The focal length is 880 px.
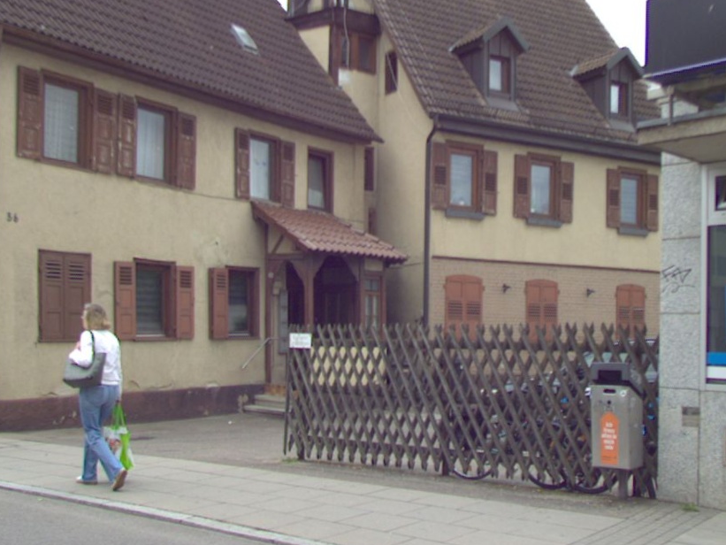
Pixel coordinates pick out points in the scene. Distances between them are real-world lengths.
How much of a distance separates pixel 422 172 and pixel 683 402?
13231 mm

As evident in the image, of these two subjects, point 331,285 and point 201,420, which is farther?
point 331,285

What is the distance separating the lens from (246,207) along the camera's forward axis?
17424 millimetres

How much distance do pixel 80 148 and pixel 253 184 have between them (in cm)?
440

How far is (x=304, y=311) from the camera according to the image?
757 inches

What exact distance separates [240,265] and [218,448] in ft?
19.8

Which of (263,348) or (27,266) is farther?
(263,348)

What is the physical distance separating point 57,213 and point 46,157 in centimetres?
95

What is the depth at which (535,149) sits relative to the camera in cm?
2139

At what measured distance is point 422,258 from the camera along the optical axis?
19.9 meters

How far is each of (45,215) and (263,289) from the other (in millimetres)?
5186

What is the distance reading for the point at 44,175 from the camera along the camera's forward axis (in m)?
13.7

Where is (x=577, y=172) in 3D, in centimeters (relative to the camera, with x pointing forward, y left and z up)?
(2207, -532, 238)

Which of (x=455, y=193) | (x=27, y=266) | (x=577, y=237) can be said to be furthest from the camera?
(x=577, y=237)

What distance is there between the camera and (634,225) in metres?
23.1

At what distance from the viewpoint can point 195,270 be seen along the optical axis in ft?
53.4

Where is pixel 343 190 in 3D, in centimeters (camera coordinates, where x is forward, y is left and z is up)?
(2014, 44, 180)

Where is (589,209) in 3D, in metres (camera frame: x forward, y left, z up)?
(22.22, -5.64, 1.52)

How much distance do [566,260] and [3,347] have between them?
13571 millimetres

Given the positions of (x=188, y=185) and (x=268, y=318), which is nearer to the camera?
(x=188, y=185)

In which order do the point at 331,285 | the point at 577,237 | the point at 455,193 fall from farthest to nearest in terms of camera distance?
the point at 577,237
the point at 455,193
the point at 331,285

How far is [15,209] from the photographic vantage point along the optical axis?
1327cm

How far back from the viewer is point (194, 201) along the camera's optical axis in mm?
16316
